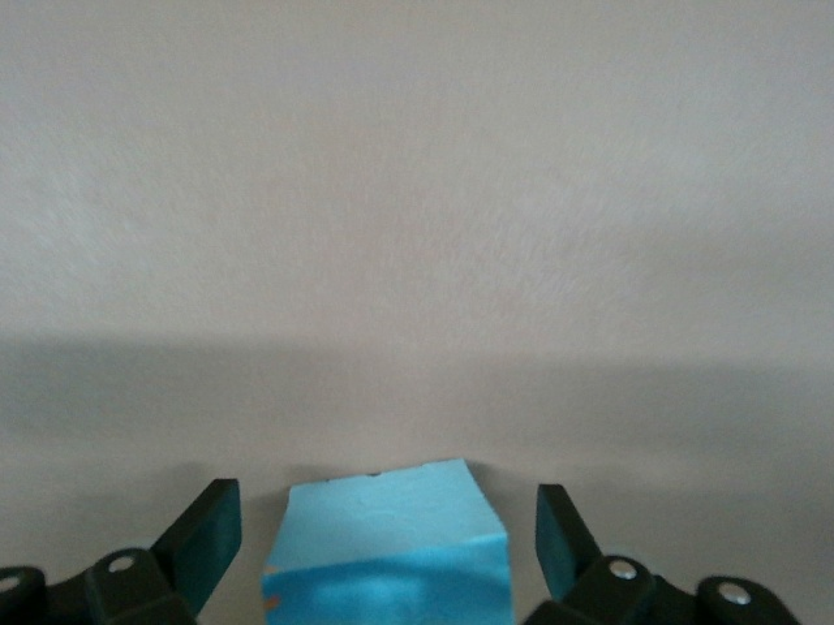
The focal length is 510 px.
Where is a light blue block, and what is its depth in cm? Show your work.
Position in the image: (395, 547)
Endpoints: (275, 542), (506, 542)
Apparent span = 506 - 275 = 231 px
Real span: about 6.2 cm
Distance from the camera = focal length * real span / apparent span = 510 * 6.2 / 231 = 13.7 cm
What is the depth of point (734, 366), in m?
0.190
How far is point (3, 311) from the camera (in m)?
0.164
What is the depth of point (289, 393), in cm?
17.4
